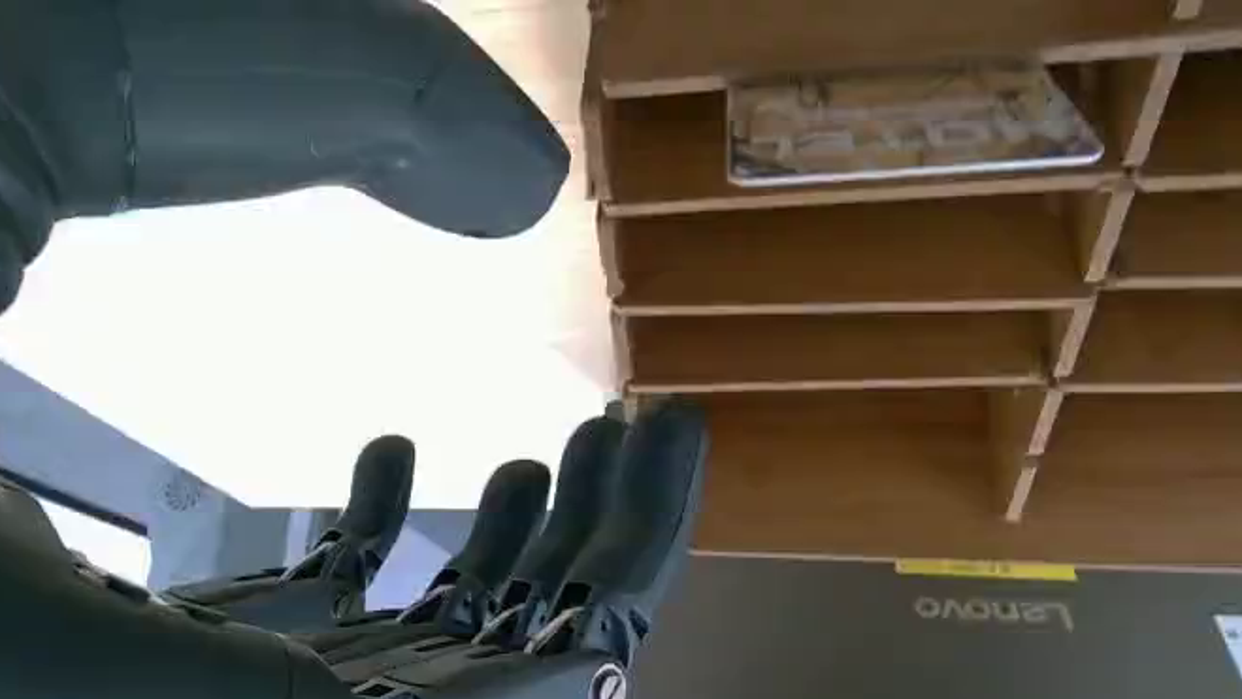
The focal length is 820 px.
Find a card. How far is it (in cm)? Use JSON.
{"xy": [911, 123], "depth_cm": 13.4}
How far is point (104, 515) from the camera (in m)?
3.447
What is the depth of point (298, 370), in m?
0.472
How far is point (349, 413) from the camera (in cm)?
52.7
